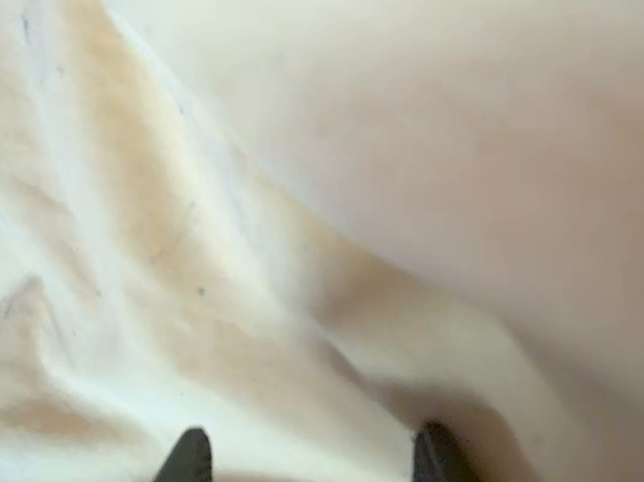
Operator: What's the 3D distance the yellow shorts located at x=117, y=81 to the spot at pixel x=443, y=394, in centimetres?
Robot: 8
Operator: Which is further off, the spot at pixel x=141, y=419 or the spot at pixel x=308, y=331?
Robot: spot at pixel x=141, y=419
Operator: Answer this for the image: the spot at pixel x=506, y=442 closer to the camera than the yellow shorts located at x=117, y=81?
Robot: yes
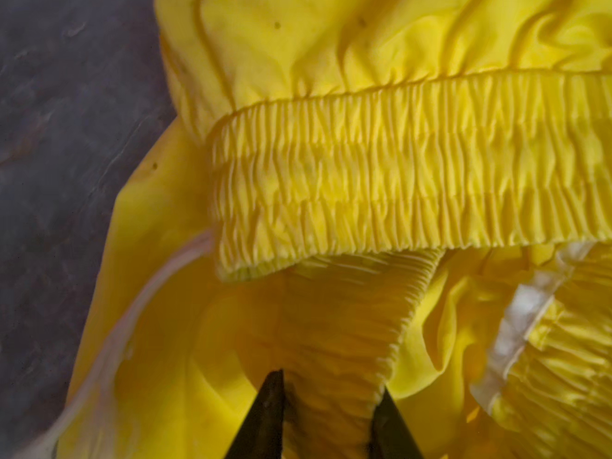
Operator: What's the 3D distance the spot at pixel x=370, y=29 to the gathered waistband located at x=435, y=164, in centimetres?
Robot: 3
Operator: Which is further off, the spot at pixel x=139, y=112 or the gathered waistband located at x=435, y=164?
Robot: spot at pixel x=139, y=112
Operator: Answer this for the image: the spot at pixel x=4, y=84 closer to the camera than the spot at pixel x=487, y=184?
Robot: no
